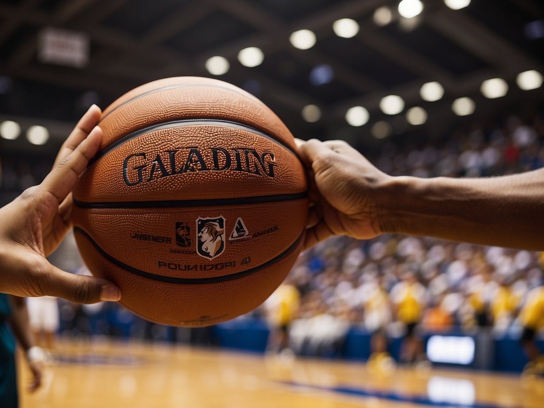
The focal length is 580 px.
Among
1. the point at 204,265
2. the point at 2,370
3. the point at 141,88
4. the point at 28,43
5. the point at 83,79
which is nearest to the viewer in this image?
the point at 204,265

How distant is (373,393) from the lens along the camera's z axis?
581 centimetres

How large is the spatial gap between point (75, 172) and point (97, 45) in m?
12.2

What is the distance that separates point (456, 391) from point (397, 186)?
17.7 ft

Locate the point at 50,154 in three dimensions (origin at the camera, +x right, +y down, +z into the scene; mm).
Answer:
(-7333, -1647, 18796)

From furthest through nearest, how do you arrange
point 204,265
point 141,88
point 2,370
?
point 2,370 → point 141,88 → point 204,265

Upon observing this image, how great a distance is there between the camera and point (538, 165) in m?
11.5

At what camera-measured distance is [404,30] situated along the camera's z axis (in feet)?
38.3

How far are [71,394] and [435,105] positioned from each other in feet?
43.0

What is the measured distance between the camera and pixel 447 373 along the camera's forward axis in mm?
8664

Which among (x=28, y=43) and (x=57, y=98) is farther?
(x=57, y=98)

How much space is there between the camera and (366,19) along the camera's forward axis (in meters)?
10.4

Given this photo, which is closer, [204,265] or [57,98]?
[204,265]

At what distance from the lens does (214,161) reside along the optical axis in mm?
1384

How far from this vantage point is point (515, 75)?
42.3ft

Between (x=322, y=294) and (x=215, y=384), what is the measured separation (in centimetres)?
600

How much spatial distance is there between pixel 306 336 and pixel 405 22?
6.03m

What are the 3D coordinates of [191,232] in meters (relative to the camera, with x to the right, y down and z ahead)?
(-0.19, 0.07, 1.35)

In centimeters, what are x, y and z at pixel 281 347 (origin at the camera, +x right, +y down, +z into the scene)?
(17, 266, 1073)

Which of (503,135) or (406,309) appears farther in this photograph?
(503,135)

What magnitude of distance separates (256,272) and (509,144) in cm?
1295

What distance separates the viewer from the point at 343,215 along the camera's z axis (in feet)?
5.27

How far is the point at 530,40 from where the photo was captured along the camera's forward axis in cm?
1201
